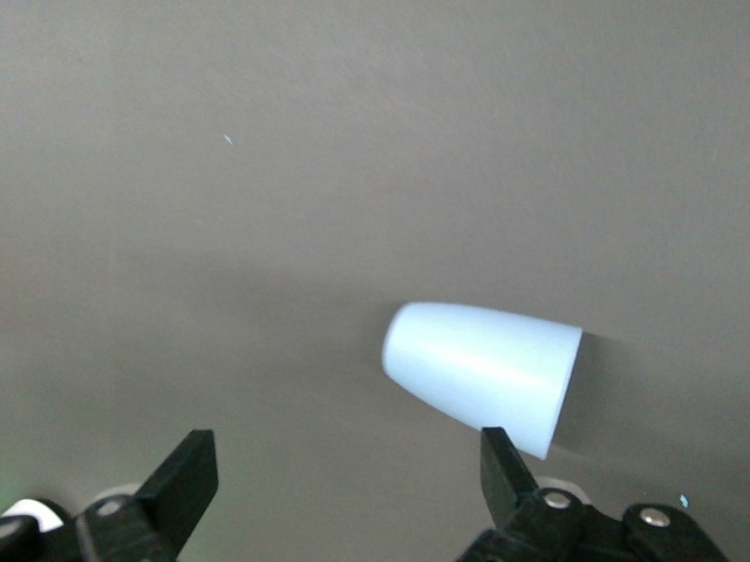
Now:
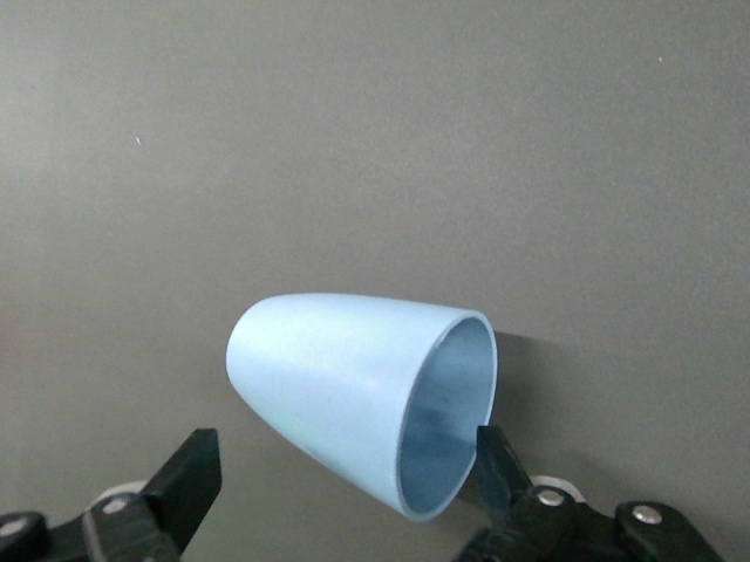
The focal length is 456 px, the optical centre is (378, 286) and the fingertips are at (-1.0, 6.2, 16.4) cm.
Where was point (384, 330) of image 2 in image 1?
[531, 345]
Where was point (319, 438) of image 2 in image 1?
[487, 417]
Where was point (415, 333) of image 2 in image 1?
[556, 349]
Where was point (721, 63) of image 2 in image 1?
out of view
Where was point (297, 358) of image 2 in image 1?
[462, 364]
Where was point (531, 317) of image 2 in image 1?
[610, 324]
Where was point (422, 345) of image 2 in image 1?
[563, 360]
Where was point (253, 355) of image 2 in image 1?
[419, 359]
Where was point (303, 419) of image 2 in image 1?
[472, 406]
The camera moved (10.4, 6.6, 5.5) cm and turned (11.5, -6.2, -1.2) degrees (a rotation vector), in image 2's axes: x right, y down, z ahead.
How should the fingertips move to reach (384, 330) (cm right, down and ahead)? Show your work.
In image 1: (531, 345)
Lens distortion: small
With the camera's turn undone = (531, 345) rotated by (-11.5, 6.2, 1.2) degrees = (595, 451)
Shift in x = 595 - 384 = 211 px
Pixels from centre = 595 - 378 = 217 px
Depth = (focal length * move right - pixels from centre * move ahead) / shift = (456 * 10.4 - 217 * 5.5) / 211 = (4742.4 - 1193.5) / 211 = 3548.9 / 211 = 16.8 cm
Right of the camera = (x - centre x) * depth / focal length = (384 - 378) * 16.8 / 456 = 0.2 cm
Down from the camera = (y - centre y) * depth / focal length = (330 - 286) * 16.8 / 456 = 1.6 cm
Offset = (right, down, depth) - fingertips = (0.2, 1.6, 16.8) - (-1.0, 6.2, 16.4) = (1.2, -4.6, 0.4) cm
Between the fingers? no
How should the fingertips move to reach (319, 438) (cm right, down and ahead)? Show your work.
In image 1: (487, 417)
Lens distortion: small
With the camera's turn undone = (487, 417) rotated by (-11.5, 6.2, 1.2) degrees = (549, 534)
Shift in x = 549 - 319 = 230 px
Pixels from centre = 549 - 378 = 171 px
Depth = (focal length * move right - pixels from centre * move ahead) / shift = (456 * 10.4 - 171 * 5.5) / 230 = (4742.4 - 940.5) / 230 = 3801.9 / 230 = 16.5 cm
Right of the camera = (x - centre x) * depth / focal length = (319 - 378) * 16.5 / 456 = -2.1 cm
Down from the camera = (y - centre y) * depth / focal length = (438 - 286) * 16.5 / 456 = 5.5 cm
Offset = (right, down, depth) - fingertips = (-2.1, 5.5, 16.5) - (-1.0, 6.2, 16.4) = (-1.1, -0.7, 0.1) cm
Between the fingers? yes
